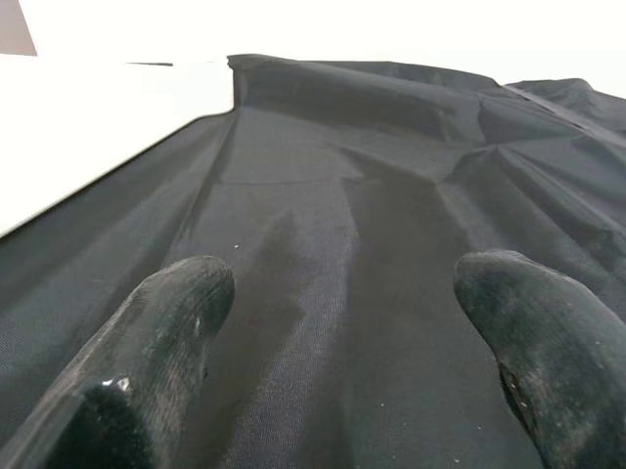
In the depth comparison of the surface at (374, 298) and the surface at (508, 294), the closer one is the surface at (508, 294).
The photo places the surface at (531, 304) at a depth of 2.9 inches.
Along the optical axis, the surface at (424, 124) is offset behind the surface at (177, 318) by 11.5 inches.
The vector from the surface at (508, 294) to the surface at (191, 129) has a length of 12.0 inches.
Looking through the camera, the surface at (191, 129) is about 13.1 inches away.
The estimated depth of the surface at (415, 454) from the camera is 4.8 inches.
